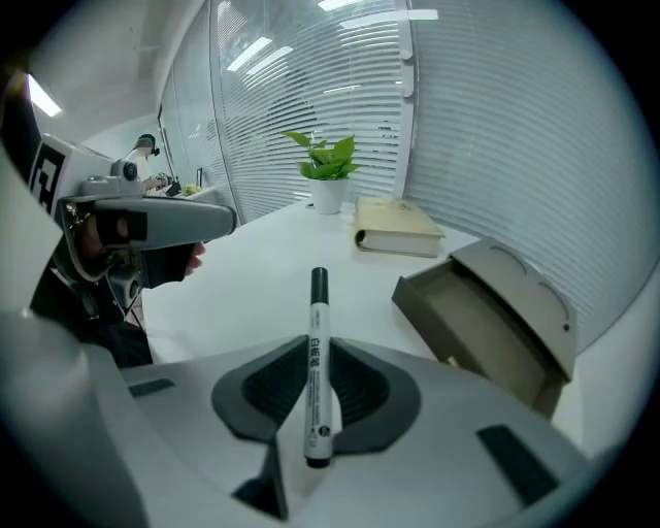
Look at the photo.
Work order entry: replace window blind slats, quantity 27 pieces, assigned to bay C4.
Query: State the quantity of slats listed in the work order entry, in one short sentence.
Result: The work order lists 27 pieces.
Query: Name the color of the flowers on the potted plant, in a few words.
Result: No flowers, only green leaves.
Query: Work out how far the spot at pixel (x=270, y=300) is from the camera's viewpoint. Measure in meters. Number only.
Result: 0.201
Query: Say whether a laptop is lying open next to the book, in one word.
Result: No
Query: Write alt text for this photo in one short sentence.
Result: A gripper holds a marker above a white table with a potted plant, a book and an open box.
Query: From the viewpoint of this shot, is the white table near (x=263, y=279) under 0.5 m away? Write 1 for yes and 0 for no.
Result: 1
